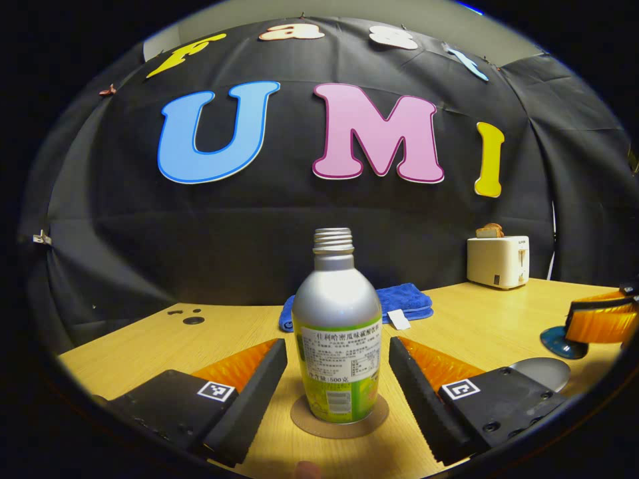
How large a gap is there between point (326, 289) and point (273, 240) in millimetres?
352

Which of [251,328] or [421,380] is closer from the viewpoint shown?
[421,380]

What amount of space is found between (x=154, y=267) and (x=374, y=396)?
1.846ft

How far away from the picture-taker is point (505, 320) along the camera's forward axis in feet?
0.84

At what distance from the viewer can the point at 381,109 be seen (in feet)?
1.39

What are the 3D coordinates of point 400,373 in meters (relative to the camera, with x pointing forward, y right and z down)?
(0.098, 0.047, 0.093)

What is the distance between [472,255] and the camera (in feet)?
1.85

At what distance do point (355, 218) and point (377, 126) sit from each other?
0.27 metres

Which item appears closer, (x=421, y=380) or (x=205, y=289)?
(x=421, y=380)

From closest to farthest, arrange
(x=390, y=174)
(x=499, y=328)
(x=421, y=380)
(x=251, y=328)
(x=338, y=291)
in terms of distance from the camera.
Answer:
1. (x=421, y=380)
2. (x=338, y=291)
3. (x=499, y=328)
4. (x=251, y=328)
5. (x=390, y=174)

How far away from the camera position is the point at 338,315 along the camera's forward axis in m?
0.11

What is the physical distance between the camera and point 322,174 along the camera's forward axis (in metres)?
0.44

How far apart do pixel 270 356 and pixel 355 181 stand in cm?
42.6

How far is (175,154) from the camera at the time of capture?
37.6 centimetres

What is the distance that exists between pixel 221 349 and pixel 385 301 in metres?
0.35

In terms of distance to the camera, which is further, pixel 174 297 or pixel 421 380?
pixel 174 297

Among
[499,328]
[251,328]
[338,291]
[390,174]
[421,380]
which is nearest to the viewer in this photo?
[421,380]

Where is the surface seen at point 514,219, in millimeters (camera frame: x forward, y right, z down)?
(545, 724, -93)

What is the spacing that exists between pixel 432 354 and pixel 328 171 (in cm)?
42.3

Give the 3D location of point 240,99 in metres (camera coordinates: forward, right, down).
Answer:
(0.373, -0.193, -0.373)

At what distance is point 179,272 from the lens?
44.1 centimetres

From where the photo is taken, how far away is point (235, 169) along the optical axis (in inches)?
16.01

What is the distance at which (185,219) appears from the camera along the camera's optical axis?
1.372 feet
